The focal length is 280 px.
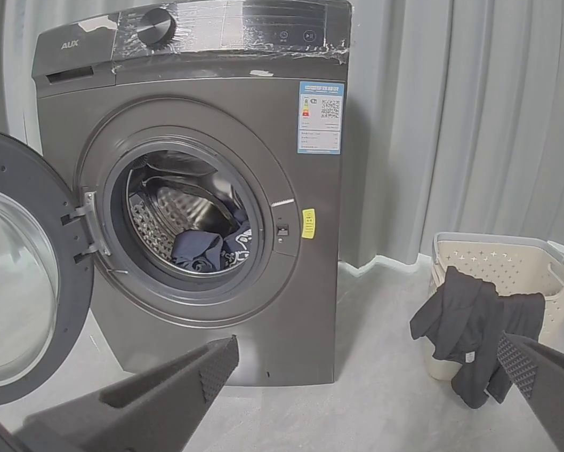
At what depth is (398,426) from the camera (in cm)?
54.5

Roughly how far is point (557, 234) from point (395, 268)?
1.038m

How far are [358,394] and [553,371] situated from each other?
729mm

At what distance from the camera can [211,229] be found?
2.761ft

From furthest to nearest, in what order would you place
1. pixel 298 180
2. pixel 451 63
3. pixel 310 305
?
pixel 451 63 > pixel 310 305 > pixel 298 180

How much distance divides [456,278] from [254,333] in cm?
44.5

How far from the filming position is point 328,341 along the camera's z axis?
0.602m

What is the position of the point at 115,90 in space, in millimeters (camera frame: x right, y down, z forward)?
(-287, -211, 415)

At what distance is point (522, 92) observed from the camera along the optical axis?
0.785 metres

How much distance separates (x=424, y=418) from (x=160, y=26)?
0.945 metres

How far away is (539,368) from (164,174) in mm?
867

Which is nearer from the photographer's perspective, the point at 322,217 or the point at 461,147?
the point at 322,217

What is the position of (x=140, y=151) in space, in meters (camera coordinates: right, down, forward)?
(-0.246, -0.119, 0.460)

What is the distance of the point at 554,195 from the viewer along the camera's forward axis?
93.5cm

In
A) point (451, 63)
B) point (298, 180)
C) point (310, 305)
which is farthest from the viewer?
point (451, 63)

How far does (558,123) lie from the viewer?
79.4 cm

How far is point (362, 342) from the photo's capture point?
81.0 centimetres

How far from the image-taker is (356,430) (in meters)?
0.560

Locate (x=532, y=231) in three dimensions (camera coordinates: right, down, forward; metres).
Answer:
(1.283, 0.057, 1.058)

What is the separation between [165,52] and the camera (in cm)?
37.3

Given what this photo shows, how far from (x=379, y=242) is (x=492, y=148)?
0.657 metres

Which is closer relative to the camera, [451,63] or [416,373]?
[416,373]
